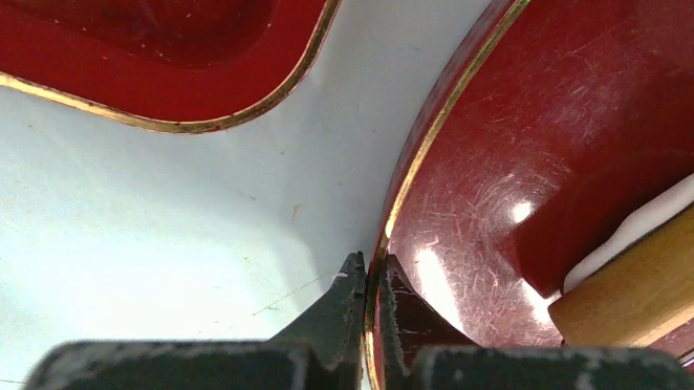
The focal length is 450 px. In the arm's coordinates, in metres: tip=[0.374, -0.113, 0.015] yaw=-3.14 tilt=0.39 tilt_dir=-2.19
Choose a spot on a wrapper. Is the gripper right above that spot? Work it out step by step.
Wrapper: pixel (655, 216)
Where the gripper would land: (371, 256)
Gap right in the picture: about 0.098 m
Gap up in the picture: about 0.010 m
Picture right, in the arm's axes = (cos(yaw), sin(yaw)) = (cos(-3.14), sin(-3.14)) = (-1.000, -0.002)
Picture up, in the arm's axes = (-sin(yaw), cos(yaw)) = (0.002, -1.000)
Move = gap right * picture right + gap up * picture up = 0.098 * (-1.000, -0.002) + 0.010 * (0.002, -1.000) = (-0.098, -0.010) m
Target = tip + move = (0.374, -0.113) + (-0.098, -0.010) = (0.276, -0.123) m
Distance to move = sqrt((-0.098)^2 + (-0.010)^2) = 0.099 m
Lined up (within 0.02 m)? 0.099 >= 0.02, so no
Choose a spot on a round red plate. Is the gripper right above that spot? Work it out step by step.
Round red plate: pixel (582, 90)
Where the gripper would land: (371, 256)
Gap right in the picture: about 0.065 m
Gap up in the picture: about 0.053 m
Picture right, in the arm's axes = (cos(yaw), sin(yaw)) = (cos(-3.14), sin(-3.14)) = (-1.000, -0.002)
Picture up, in the arm's axes = (-sin(yaw), cos(yaw)) = (0.002, -1.000)
Move = gap right * picture right + gap up * picture up = 0.065 * (-1.000, -0.002) + 0.053 * (0.002, -1.000) = (-0.065, -0.053) m
Target = tip + move = (0.374, -0.113) + (-0.065, -0.053) = (0.309, -0.166) m
Distance to move = sqrt((-0.065)^2 + (-0.053)^2) = 0.084 m
Lined up (within 0.02 m)? 0.084 >= 0.02, so no
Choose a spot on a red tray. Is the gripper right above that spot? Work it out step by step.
Red tray: pixel (142, 27)
Where the gripper would land: (371, 256)
Gap right in the picture: about -0.052 m
Gap up in the picture: about 0.076 m
Picture right, in the arm's axes = (cos(yaw), sin(yaw)) = (cos(-3.14), sin(-3.14)) = (-1.000, -0.002)
Picture up, in the arm's axes = (-sin(yaw), cos(yaw)) = (0.002, -1.000)
Move = gap right * picture right + gap up * picture up = -0.052 * (-1.000, -0.002) + 0.076 * (0.002, -1.000) = (0.052, -0.076) m
Target = tip + move = (0.374, -0.113) + (0.052, -0.076) = (0.426, -0.189) m
Distance to move = sqrt(0.052^2 + (-0.076)^2) = 0.092 m
Lined up (within 0.02 m)? 0.092 >= 0.02, so no
